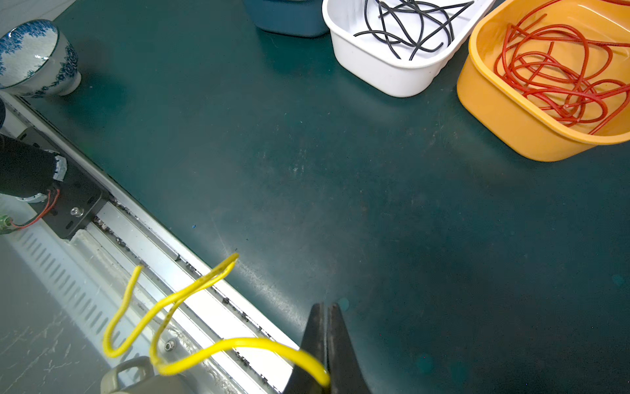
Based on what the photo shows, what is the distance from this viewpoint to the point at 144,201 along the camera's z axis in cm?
28.8

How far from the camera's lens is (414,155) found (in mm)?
264

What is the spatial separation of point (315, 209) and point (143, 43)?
411 millimetres

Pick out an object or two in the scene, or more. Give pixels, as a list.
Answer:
- yellow cable (238, 344)

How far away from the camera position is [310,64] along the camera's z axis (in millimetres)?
323

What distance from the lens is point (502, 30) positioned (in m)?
0.263

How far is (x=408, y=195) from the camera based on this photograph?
25.1cm

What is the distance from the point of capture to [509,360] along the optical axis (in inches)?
7.74

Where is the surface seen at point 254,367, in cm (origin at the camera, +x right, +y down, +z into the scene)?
(-7.1, 16.5, 21.9)

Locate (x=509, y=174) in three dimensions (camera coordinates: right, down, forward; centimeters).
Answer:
(20.3, -1.6, 24.5)

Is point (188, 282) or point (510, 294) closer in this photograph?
point (510, 294)

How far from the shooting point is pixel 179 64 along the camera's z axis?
353 millimetres

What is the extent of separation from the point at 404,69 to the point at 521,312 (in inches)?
9.81

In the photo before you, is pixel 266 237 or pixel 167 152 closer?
pixel 266 237

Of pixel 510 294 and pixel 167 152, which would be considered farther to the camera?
pixel 167 152

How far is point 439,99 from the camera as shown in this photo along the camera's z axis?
28.2cm

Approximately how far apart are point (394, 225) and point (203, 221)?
0.744ft

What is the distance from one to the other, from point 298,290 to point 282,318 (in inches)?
1.19
